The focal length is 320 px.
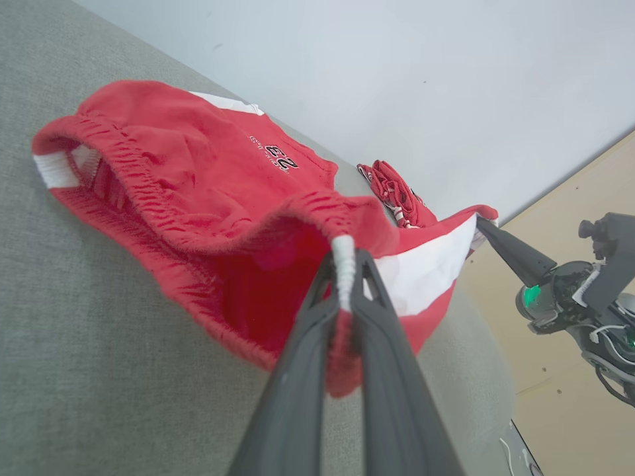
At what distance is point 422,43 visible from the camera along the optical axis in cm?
65.5

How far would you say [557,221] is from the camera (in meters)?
1.176

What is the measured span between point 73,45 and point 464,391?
513 millimetres

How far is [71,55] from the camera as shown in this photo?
241 mm

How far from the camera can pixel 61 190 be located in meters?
0.171

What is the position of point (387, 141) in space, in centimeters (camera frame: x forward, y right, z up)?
(82.0, 18.3, 24.9)

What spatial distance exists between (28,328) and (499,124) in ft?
3.477

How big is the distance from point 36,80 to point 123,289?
0.149m

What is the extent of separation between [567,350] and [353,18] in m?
1.280

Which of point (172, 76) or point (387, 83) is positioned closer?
point (172, 76)

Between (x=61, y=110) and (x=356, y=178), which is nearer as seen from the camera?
(x=61, y=110)

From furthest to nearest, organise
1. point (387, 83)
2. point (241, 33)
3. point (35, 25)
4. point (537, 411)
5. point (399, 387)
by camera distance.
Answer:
point (537, 411) > point (387, 83) > point (241, 33) > point (35, 25) > point (399, 387)

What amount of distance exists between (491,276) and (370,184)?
40.68 inches

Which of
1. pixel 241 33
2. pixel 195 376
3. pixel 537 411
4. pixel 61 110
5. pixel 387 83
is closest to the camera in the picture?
pixel 195 376

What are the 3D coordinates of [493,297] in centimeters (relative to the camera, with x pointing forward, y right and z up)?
(131.0, 76.1, -25.7)

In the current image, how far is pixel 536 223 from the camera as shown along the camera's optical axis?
1.226 metres

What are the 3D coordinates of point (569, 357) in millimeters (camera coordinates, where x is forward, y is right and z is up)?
(1074, 930, -441)

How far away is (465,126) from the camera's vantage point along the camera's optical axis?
0.862 m

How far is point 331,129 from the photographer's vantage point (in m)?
0.744

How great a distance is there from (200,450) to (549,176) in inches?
57.88

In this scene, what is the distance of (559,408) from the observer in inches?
41.51

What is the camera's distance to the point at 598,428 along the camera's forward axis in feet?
3.181
